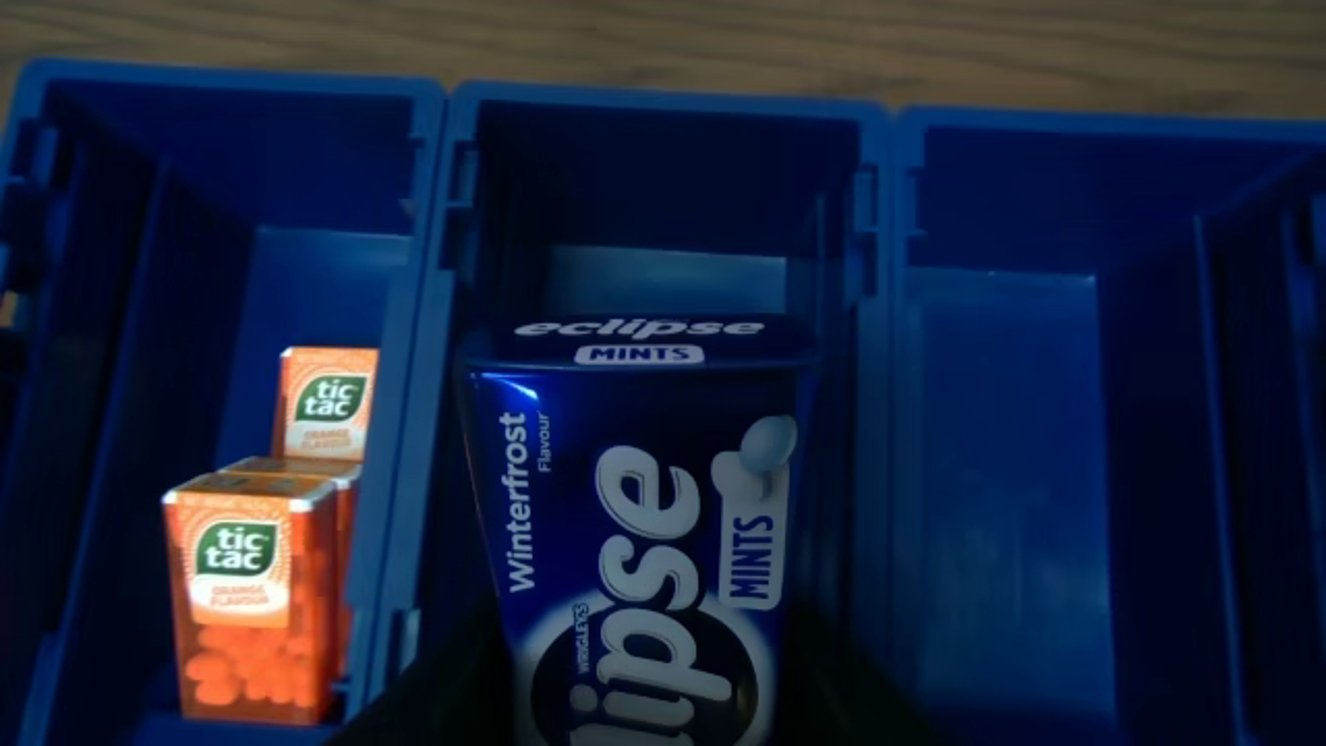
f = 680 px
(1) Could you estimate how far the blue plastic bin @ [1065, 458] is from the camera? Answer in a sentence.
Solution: The distance from the camera to the blue plastic bin @ [1065, 458] is 216 millimetres.
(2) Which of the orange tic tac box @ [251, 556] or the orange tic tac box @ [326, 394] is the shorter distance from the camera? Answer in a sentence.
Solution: Between the orange tic tac box @ [251, 556] and the orange tic tac box @ [326, 394], the one that comes first in depth is the orange tic tac box @ [251, 556].
